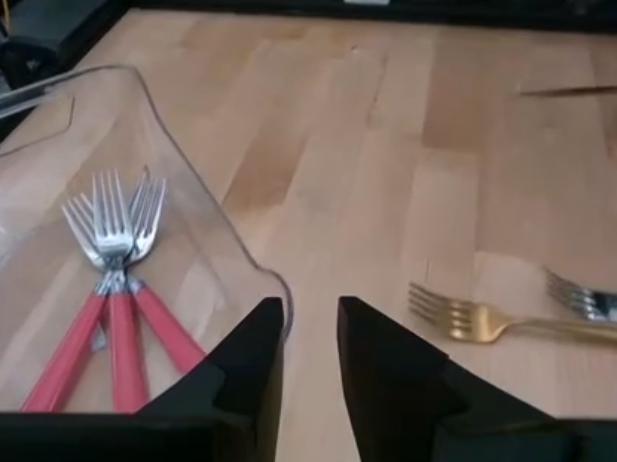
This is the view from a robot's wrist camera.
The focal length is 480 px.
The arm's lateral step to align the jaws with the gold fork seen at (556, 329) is 164 millimetres to the right.
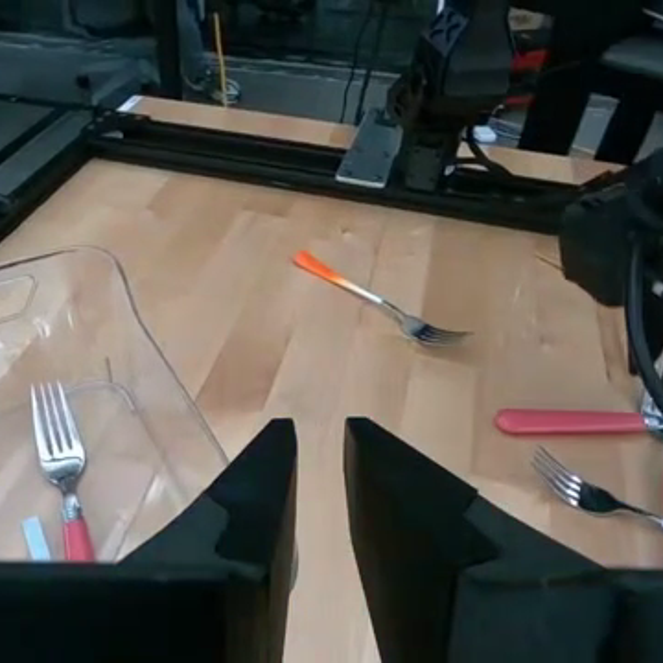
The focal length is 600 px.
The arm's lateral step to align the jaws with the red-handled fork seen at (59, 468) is 133 millimetres to the left.
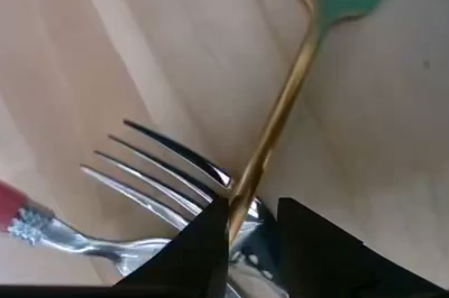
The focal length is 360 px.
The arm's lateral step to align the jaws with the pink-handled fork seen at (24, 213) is 63 millimetres to the left.
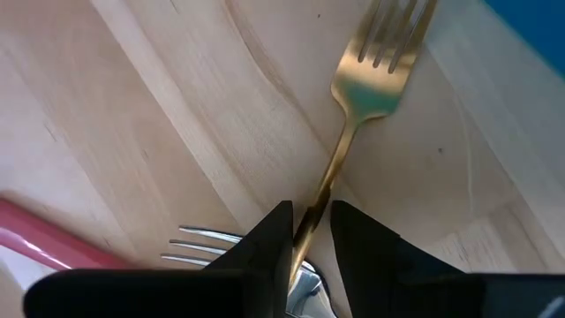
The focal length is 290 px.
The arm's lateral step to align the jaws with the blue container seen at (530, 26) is 63 millimetres to the right.
